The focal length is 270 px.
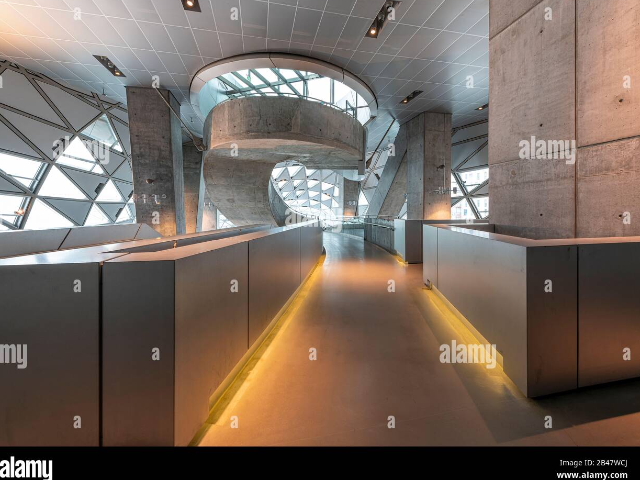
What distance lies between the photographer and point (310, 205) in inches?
2236

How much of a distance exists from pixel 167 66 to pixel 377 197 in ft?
50.1

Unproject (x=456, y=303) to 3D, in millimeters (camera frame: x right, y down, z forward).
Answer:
(2345, 1103, 4618)

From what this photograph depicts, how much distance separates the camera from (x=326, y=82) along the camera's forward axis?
12.7m

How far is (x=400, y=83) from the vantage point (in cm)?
1197

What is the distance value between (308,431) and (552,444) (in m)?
1.91

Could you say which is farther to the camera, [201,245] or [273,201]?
[273,201]

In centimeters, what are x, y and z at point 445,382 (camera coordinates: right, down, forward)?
(138, 157, 295)

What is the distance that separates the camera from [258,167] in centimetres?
1530

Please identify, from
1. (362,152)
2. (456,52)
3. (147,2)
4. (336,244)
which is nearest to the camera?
(147,2)

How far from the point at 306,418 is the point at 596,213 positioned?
5.34 metres

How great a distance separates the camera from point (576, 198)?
15.1ft

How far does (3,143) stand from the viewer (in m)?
11.1

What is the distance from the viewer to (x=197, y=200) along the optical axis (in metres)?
20.2

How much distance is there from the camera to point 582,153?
178 inches

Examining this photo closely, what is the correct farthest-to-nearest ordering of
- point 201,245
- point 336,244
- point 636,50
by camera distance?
1. point 336,244
2. point 636,50
3. point 201,245

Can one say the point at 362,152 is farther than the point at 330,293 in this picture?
Yes

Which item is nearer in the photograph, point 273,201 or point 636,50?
point 636,50

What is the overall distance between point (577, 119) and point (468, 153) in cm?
1773

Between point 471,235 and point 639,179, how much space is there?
2.43 meters

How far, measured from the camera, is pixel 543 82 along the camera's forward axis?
16.4ft

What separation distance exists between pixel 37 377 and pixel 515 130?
7.69 metres

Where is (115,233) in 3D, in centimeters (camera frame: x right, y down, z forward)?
(-478, -16, 608)
